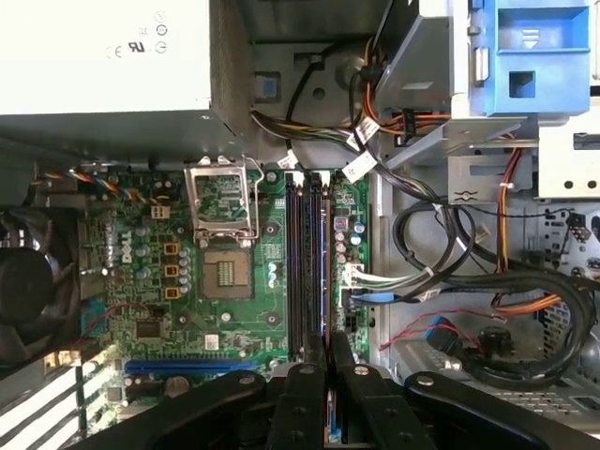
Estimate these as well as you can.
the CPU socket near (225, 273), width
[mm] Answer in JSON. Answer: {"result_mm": 40}
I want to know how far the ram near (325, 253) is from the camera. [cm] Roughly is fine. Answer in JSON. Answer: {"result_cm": 30}
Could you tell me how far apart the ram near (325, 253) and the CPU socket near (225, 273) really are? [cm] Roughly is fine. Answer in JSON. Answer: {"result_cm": 9}
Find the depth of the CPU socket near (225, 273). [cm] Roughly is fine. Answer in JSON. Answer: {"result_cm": 31}
